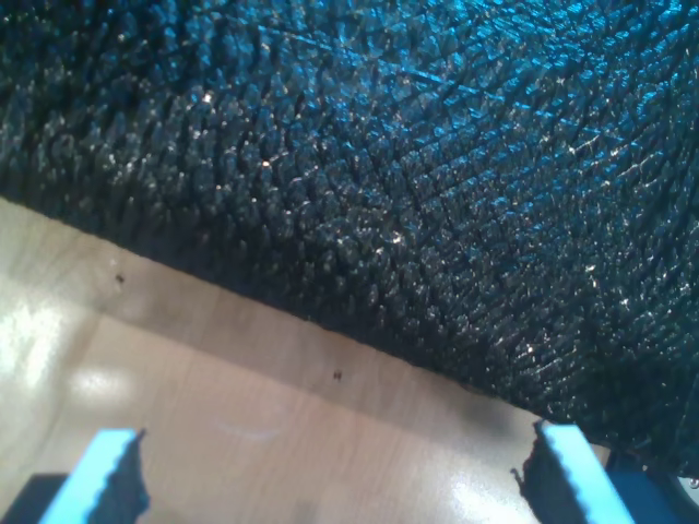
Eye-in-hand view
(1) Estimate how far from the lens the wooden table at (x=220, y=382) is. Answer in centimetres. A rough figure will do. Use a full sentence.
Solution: The distance between the lens and the wooden table at (x=220, y=382) is 31 centimetres.
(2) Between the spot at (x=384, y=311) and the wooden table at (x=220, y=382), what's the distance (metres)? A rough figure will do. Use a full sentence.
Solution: The real-world distance between the spot at (x=384, y=311) and the wooden table at (x=220, y=382) is approximately 0.11 metres.
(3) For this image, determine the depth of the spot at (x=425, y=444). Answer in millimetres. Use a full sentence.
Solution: Along the camera's viewing axis, the spot at (x=425, y=444) is 344 millimetres out.
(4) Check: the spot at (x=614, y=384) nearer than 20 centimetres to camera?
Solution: nope
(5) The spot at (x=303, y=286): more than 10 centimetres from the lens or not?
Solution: yep
